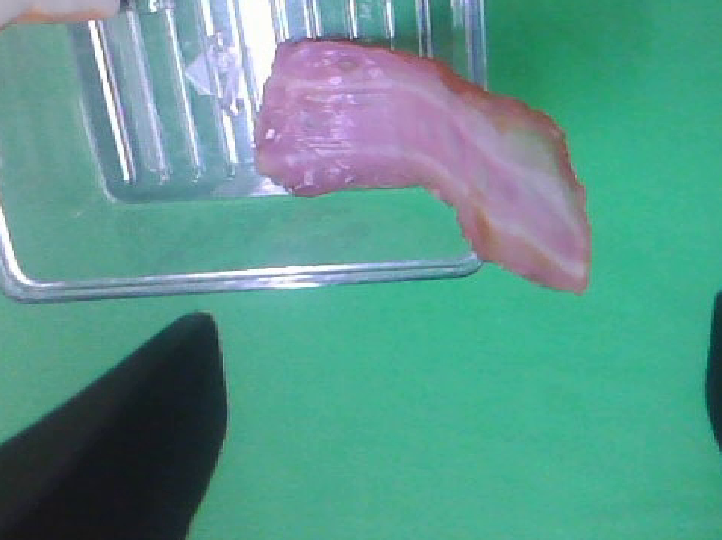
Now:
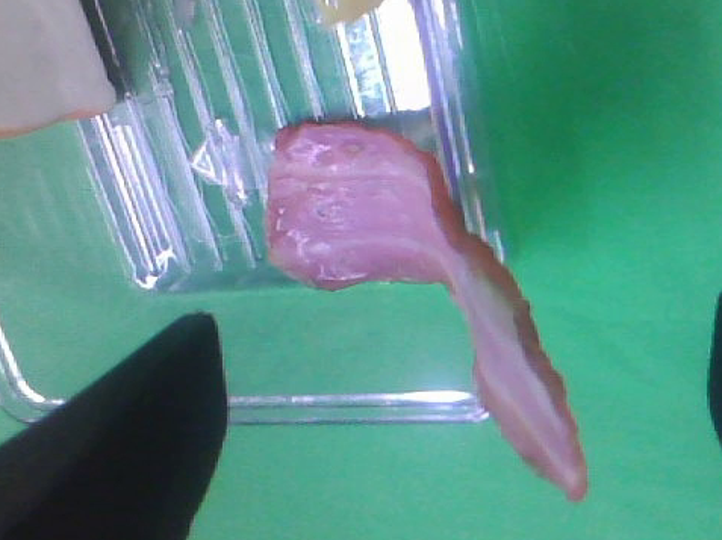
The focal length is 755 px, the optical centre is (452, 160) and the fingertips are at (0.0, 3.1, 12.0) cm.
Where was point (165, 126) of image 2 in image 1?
[162, 38]
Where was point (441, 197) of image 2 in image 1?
[463, 81]
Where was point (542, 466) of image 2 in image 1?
[546, 276]
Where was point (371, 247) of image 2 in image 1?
[356, 156]
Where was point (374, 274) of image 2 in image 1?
[353, 182]
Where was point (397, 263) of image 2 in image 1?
[377, 171]
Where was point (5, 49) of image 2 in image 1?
out of view
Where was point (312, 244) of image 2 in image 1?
[299, 152]
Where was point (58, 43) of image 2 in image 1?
out of view
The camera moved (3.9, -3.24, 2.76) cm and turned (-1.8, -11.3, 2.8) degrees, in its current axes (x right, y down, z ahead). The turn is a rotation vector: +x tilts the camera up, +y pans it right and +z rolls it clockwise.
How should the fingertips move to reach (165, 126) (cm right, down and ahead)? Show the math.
Match in image 1: (162, 38)
Lens distortion: small
Without the rotation = (162, 38) rotated by (1.8, 11.3, -2.8) degrees = (316, 31)
Disparity in x = 316 - 165 = 151 px
Pixels from centre = 316 - 452 = -136 px
Depth = (focal length * move right - pixels from centre * move ahead) / disparity = (755 * 3.9 - (-136) * 2.76) / 151 = (2944.5 - (-375.36)) / 151 = 3319.86 / 151 = 22.0 cm
Right of the camera = (x - centre x) * depth / focal length = (165 - 452) * 22.0 / 755 = -8.4 cm
Down from the camera = (y - centre y) * depth / focal length = (126 - 160) * 22.0 / 755 = -1.0 cm
Offset = (right, down, depth) - fingertips = (-8.4, -1.0, 22.0) - (0.0, 3.1, 12.0) = (-8.4, -4.1, 10.0) cm
Between the fingers? no
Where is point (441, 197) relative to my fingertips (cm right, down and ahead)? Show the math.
Match in image 1: (463, 81)
Lens distortion: small
Without the rotation = (463, 81) rotated by (1.8, 11.3, -2.8) degrees = (610, 51)
Disparity in x = 610 - 441 = 169 px
Pixels from centre = 610 - 452 = 158 px
Depth = (focal length * move right - pixels from centre * move ahead) / disparity = (755 * 3.9 - 158 * 2.76) / 169 = (2944.5 - 436.08) / 169 = 2508.42 / 169 = 14.8 cm
Right of the camera = (x - centre x) * depth / focal length = (441 - 452) * 14.8 / 755 = -0.2 cm
Down from the camera = (y - centre y) * depth / focal length = (197 - 160) * 14.8 / 755 = 0.7 cm
Offset = (right, down, depth) - fingertips = (-0.2, 0.7, 14.8) - (0.0, 3.1, 12.0) = (-0.2, -2.4, 2.8) cm
Between the fingers? no
